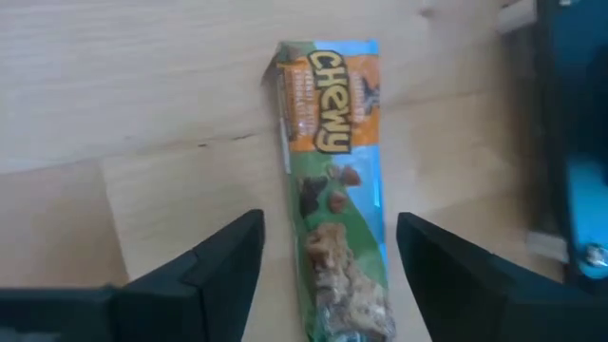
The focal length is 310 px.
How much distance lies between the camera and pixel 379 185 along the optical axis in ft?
0.328

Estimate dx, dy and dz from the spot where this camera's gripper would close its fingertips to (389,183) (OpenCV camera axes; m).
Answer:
(0.024, -0.014, 0.015)

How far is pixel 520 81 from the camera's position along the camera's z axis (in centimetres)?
14.2

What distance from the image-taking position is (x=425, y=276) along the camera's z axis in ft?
0.275

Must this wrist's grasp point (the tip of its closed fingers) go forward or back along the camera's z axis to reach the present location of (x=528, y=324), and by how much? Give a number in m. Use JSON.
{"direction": "back", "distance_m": 0.059}

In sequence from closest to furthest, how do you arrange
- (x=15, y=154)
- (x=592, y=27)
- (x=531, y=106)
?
1. (x=15, y=154)
2. (x=592, y=27)
3. (x=531, y=106)

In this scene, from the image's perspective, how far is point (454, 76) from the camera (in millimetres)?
132

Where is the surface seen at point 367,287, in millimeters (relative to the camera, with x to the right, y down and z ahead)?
(20, 37, 97)

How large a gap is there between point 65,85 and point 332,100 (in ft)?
0.267

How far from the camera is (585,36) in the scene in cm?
12.0

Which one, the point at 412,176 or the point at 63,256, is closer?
the point at 63,256

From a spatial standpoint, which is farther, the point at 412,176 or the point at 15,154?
the point at 412,176

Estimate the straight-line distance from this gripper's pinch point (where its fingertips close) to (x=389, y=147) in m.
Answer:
0.040

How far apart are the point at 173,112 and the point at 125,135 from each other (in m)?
0.016

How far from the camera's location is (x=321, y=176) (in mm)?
95

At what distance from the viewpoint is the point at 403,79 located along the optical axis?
125 millimetres

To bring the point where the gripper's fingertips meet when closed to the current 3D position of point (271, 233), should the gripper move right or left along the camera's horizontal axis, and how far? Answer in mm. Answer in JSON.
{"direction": "left", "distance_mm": 22}

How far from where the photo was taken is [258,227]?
9.0 cm

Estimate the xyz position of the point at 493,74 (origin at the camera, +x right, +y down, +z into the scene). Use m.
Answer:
(0.086, -0.044, 0.138)

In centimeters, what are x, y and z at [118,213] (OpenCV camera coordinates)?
(-5.9, 1.3, 9.7)

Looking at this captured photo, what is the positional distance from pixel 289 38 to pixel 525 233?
14.0 centimetres

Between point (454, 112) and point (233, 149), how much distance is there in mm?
95

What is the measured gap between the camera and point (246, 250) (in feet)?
0.259

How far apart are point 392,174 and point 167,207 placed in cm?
8.5

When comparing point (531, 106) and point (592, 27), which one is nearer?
point (592, 27)

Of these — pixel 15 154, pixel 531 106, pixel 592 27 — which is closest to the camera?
pixel 15 154
